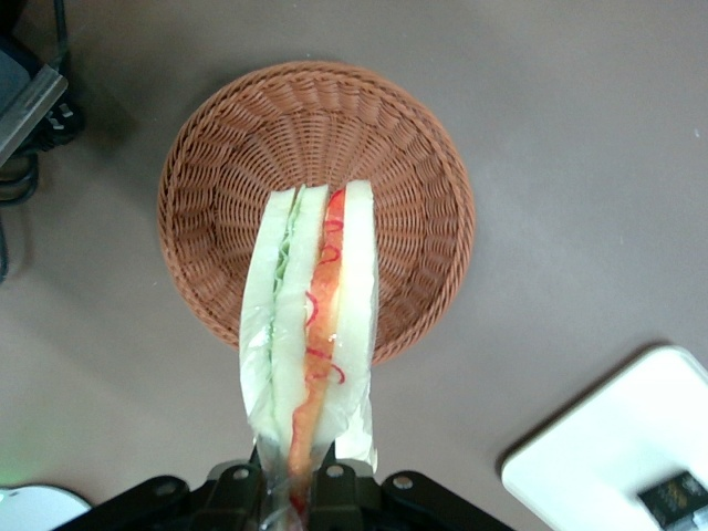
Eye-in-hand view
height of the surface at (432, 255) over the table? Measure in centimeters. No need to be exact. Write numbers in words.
three centimetres
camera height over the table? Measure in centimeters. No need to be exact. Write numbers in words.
forty-four centimetres
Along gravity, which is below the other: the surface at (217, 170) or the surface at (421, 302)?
the surface at (217, 170)
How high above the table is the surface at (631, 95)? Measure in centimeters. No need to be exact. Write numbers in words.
zero centimetres
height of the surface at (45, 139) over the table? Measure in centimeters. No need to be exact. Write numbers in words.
two centimetres
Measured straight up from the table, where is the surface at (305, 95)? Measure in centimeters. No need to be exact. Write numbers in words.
three centimetres
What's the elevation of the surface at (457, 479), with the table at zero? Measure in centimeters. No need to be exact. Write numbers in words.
zero centimetres
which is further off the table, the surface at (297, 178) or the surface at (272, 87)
the surface at (272, 87)
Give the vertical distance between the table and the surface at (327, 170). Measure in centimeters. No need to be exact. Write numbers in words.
two centimetres
